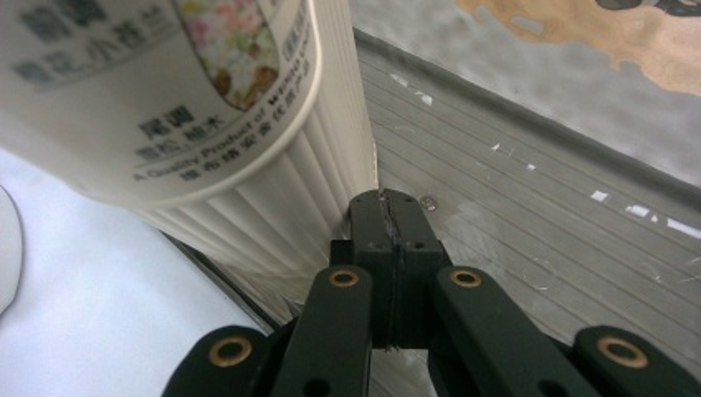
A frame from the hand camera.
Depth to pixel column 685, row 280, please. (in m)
About 0.14 m.
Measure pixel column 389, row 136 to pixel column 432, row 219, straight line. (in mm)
About 50 mm.
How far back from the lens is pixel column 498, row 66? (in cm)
About 18 cm.
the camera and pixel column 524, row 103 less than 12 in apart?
Yep.
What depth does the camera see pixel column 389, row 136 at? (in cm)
About 19 cm.
